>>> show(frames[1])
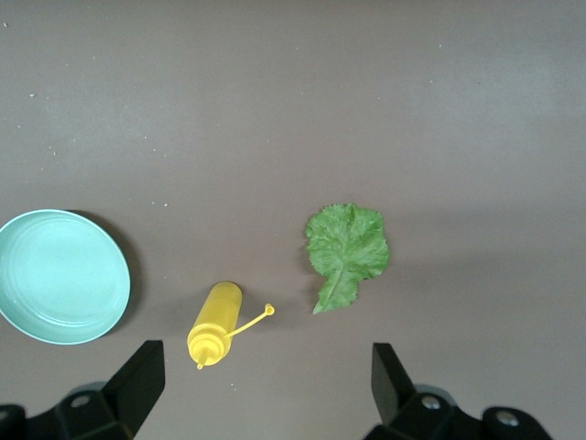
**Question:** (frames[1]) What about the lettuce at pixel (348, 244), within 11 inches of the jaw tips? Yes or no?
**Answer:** no

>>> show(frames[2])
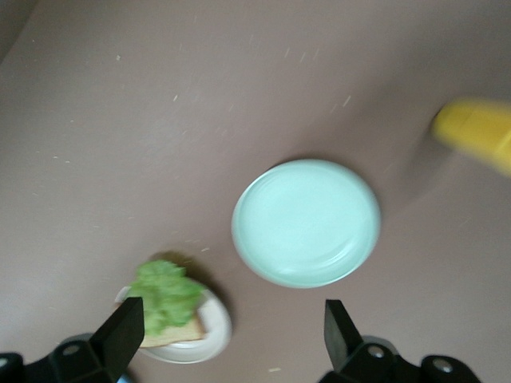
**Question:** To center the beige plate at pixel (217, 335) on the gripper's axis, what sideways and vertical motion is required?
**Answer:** left by 2.2 inches and down by 9.3 inches

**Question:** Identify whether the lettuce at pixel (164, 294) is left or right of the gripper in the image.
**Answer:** left

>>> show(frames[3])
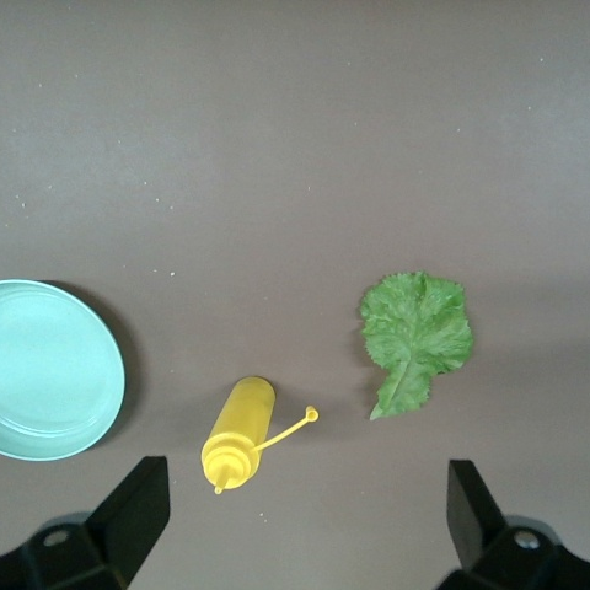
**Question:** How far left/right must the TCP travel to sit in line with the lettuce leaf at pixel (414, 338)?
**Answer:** right by 3.4 inches

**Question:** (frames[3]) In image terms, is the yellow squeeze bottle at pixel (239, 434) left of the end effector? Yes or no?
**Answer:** yes

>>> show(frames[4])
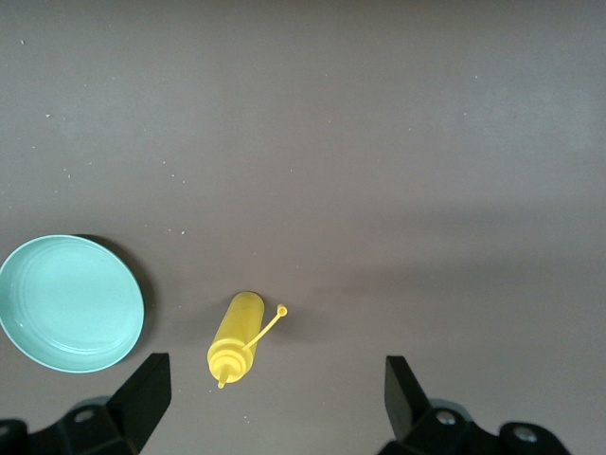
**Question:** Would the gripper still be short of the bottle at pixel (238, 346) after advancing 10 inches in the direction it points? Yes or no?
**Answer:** no

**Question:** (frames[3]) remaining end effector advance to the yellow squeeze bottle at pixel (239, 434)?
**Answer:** around 8.7 inches

